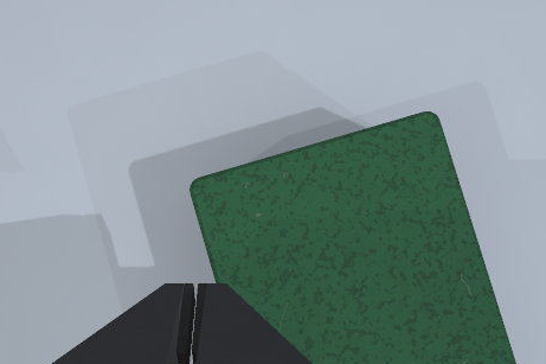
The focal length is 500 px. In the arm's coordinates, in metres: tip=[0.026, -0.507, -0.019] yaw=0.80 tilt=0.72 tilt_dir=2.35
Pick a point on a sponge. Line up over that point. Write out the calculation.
Sponge: at (370, 274)
Spot straight below the gripper: (211, 270)
Offset right in the image ≈ 0.041 m
Offset up in the image ≈ 0.001 m
Image right, in the arm's axes = (cos(yaw), sin(yaw)) = (cos(0.80), sin(0.80)) = (0.697, 0.717)
Image up, in the arm's axes = (-sin(yaw), cos(yaw)) = (-0.717, 0.697)
Move = offset right × image right + offset up × image up = 0.041 × (0.697, 0.717) + 0.001 × (-0.717, 0.697) = (0.028, 0.030) m
Goal = tip + move = (0.026, -0.507) + (0.028, 0.030) = (0.054, -0.477) m
Distance to move = √(0.028² + 0.030²) = 0.041 m
Already lined up (within 0.02 m)? 0.041 ≥ 0.02, so no
